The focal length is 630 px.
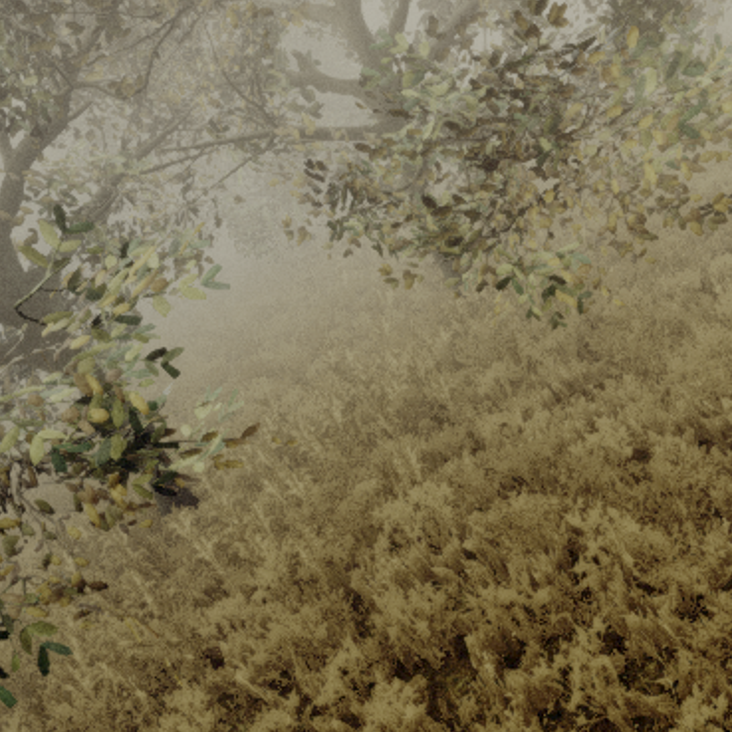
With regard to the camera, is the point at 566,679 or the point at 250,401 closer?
the point at 566,679

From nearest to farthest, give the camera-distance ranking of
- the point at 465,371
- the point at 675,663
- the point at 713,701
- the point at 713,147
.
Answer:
the point at 713,701
the point at 675,663
the point at 465,371
the point at 713,147

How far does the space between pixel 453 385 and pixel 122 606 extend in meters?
4.16

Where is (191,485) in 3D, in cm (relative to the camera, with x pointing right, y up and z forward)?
(-245, -168, 900)

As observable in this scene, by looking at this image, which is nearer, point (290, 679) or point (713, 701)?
point (713, 701)

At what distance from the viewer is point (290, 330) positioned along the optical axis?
15.3 meters

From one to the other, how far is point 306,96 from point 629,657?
8.97 meters

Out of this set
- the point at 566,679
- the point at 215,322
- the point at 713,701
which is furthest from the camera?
the point at 215,322

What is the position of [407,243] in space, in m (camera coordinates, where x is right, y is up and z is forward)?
(0.44, 1.27, 6.59)

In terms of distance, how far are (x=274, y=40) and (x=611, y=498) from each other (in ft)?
28.4

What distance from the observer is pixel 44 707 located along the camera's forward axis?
5588mm

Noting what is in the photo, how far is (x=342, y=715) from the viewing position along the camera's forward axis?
447cm

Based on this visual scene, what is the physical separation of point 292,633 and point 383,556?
3.49 feet

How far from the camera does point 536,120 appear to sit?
204 inches

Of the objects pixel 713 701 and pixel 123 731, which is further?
pixel 123 731

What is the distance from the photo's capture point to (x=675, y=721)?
308 cm

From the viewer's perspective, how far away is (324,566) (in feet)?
18.5

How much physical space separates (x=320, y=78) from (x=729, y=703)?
29.5ft

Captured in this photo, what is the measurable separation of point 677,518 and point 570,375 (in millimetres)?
2666

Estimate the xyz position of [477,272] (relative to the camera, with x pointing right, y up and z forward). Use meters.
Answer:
(1.23, 1.03, 6.98)

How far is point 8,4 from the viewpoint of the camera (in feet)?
19.7

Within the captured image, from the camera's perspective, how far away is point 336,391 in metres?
8.83

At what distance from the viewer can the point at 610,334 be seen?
710 cm
